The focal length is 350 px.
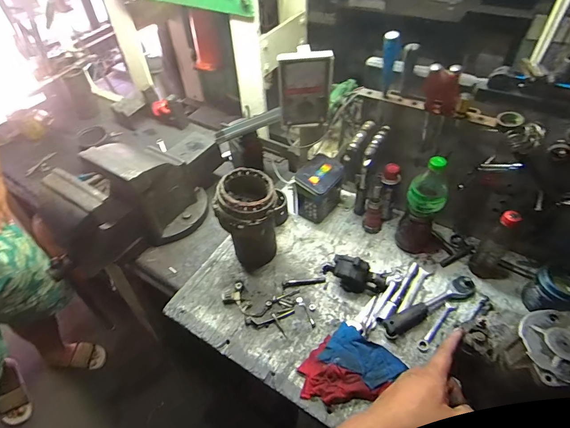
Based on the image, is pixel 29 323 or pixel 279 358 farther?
pixel 29 323

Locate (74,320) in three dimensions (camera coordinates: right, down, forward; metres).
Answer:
(-0.992, 0.501, 1.614)

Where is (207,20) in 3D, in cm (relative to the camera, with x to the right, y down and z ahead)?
(-31.5, -78.0, 142.0)

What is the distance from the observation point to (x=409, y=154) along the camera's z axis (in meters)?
0.880

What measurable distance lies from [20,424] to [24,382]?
0.166m

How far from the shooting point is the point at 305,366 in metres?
0.730

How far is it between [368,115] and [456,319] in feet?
1.678

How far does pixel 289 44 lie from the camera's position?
1295 millimetres

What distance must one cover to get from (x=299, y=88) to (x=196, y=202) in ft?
1.532

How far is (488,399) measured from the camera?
0.516 metres

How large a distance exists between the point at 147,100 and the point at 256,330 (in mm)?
1054

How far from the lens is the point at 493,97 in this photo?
71.2 cm

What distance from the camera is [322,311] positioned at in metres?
0.822

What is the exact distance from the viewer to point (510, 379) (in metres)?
0.451

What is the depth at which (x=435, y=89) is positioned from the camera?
0.702m

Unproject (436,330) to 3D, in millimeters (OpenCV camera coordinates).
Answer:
(320, 247, 773)

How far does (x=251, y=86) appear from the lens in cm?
128.8

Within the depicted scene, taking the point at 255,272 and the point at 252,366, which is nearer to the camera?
the point at 252,366

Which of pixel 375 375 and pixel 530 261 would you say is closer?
pixel 375 375

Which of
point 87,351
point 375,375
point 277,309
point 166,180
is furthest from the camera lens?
point 87,351

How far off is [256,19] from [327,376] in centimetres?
102.0

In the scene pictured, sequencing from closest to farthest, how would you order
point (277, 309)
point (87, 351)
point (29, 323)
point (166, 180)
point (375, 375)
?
point (375, 375)
point (277, 309)
point (166, 180)
point (29, 323)
point (87, 351)

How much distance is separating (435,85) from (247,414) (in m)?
1.279
